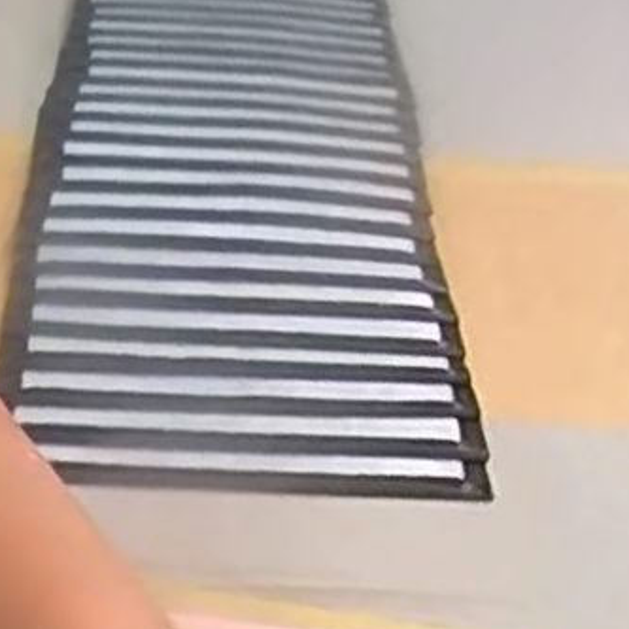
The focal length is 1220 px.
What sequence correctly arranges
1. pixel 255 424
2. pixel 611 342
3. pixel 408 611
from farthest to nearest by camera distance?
pixel 611 342 > pixel 255 424 > pixel 408 611

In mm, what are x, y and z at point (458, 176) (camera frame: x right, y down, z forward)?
(70, -67, 608)

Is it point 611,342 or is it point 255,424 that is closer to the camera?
point 255,424

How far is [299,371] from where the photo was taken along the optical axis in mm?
449

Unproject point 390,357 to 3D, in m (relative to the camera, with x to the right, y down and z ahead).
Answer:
(0.028, 0.017, 0.463)

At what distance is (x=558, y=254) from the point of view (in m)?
0.607

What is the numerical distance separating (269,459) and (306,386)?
0.123ft

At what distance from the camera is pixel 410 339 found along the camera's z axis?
0.469m

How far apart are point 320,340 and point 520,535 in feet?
0.353

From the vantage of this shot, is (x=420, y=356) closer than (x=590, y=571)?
No

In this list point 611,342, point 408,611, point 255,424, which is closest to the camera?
point 408,611

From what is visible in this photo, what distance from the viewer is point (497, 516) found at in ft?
1.346

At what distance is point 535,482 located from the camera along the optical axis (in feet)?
1.397

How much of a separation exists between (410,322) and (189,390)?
94 millimetres

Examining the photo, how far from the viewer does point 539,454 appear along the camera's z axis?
439 millimetres

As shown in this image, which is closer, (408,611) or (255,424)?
(408,611)

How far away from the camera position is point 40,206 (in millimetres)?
493

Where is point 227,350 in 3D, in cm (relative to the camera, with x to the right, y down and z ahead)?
(-3.2, 1.3, 45.0)

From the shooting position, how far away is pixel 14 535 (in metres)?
0.243

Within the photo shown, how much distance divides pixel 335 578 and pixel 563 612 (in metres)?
0.071

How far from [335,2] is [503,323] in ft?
0.684

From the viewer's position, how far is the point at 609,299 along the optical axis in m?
0.601

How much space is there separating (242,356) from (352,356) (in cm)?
4.2
